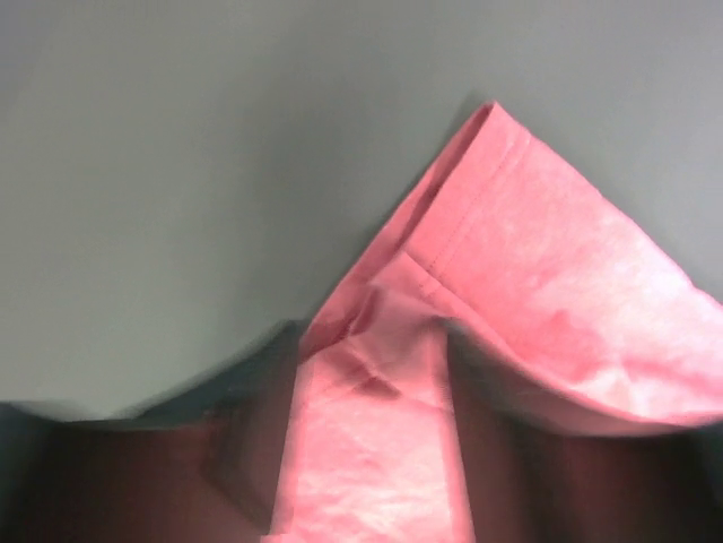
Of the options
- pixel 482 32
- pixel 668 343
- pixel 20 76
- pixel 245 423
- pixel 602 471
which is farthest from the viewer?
pixel 668 343

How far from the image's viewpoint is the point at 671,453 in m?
0.040

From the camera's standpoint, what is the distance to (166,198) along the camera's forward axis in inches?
6.89

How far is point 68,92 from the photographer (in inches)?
6.49

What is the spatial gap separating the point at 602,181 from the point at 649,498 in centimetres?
19.3

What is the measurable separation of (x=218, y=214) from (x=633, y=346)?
199mm

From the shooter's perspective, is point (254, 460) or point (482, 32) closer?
point (254, 460)

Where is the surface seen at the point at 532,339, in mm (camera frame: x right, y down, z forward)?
(75, 31, 199)

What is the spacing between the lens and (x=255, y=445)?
0.315ft

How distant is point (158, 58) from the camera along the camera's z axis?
0.169 m

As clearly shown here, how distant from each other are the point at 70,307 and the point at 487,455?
166mm

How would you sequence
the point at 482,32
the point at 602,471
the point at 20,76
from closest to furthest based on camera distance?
the point at 602,471
the point at 20,76
the point at 482,32

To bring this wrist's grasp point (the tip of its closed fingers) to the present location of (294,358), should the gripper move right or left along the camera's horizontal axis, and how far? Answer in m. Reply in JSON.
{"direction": "left", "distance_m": 0.024}

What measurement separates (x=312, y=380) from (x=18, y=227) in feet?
0.419

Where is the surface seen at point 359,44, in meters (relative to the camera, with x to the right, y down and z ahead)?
(-0.003, -0.094, 0.181)

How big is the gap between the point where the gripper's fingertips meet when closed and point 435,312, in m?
0.046

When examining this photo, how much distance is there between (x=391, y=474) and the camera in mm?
196

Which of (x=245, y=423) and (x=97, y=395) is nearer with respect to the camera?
(x=245, y=423)

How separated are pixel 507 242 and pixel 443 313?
0.042 m

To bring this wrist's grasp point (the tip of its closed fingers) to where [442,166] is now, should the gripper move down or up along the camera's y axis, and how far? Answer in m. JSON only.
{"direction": "up", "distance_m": 0.064}

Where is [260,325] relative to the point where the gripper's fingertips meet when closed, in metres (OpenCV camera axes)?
(-0.046, 0.003, 0.037)

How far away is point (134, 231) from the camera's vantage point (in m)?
0.174

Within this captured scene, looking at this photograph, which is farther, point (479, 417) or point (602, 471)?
point (479, 417)

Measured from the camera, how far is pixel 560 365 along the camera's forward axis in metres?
0.199

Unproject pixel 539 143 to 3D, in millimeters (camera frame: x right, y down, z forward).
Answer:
(72, -54, 184)

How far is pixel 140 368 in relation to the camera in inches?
7.09
